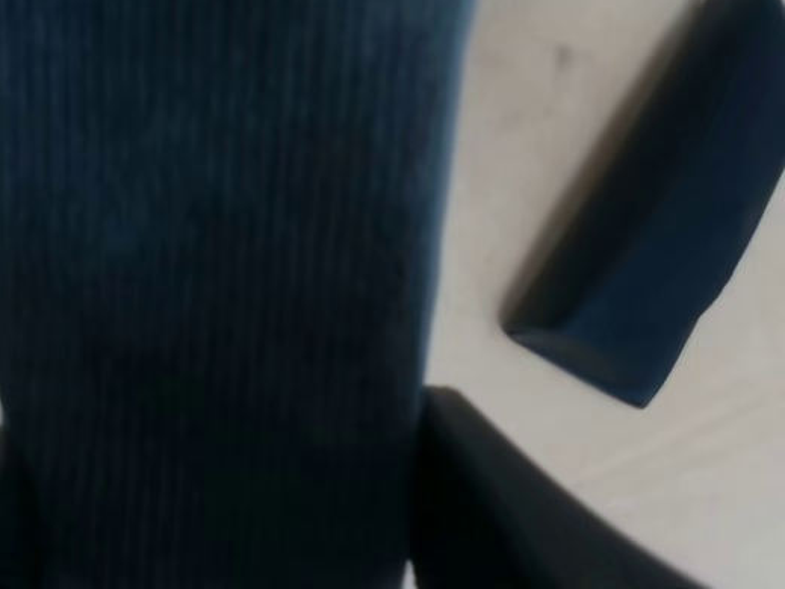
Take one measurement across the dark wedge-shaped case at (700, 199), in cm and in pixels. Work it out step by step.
Physical span: about 6.3 cm
Endpoints: (615, 145), (753, 233)
Span in the image = sqrt((753 - 615)^2 + (233 - 145)^2) = 164 px
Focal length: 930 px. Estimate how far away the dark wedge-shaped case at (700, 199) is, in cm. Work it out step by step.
Depth = focal length * physical span / span in the image = 930 * 6.3 / 164 = 35.7 cm
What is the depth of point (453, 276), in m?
0.363
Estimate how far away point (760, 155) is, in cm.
37.4
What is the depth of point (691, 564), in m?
0.383
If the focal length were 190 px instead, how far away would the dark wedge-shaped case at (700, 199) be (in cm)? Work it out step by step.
Depth = focal length * physical span / span in the image = 190 * 6.3 / 164 = 7.3 cm
